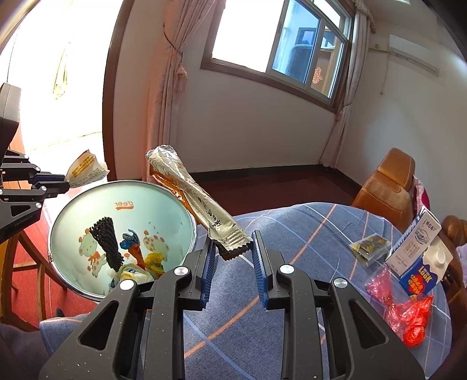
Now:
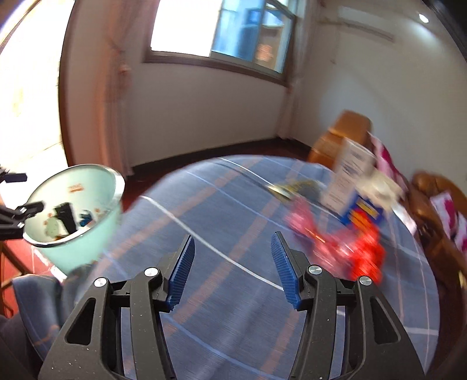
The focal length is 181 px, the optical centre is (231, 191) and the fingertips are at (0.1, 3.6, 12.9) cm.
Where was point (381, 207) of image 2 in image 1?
[435, 275]
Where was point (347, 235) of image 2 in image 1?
[409, 301]
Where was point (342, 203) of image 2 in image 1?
[405, 266]
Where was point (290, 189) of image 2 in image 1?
[368, 250]
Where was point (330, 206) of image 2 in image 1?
[393, 267]
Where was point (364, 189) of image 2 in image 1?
[426, 256]
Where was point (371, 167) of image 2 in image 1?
[436, 236]
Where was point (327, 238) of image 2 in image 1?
[396, 304]
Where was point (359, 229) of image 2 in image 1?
[415, 293]
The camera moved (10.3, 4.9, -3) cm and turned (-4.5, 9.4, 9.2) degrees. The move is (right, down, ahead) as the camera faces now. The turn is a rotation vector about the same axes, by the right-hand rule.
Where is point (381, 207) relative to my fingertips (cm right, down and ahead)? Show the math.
Same point in image 1: (435, 275)
Lens distortion: too large to triangulate
Estimated depth ≈ 21.5 cm
Right of the camera ≈ 24.2 cm
Down from the camera ≈ 2.6 cm
From the fingertips = (right, down, depth) − fingertips = (24.2, 2.6, 21.5) − (0.1, 3.6, 12.9) = (24.1, -1.0, 8.6) cm
Would the fingertips close on that exact spot? no
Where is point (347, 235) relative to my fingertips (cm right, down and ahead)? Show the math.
Same point in image 1: (409, 301)
Lens distortion: too large to triangulate
Estimated depth ≈ 19.1 cm
Right of the camera ≈ 14.8 cm
Down from the camera ≈ 5.5 cm
From the fingertips = (right, down, depth) − fingertips = (14.8, 5.5, 19.1) − (0.1, 3.6, 12.9) = (14.7, 1.9, 6.2) cm
Would the fingertips close on that exact spot? no
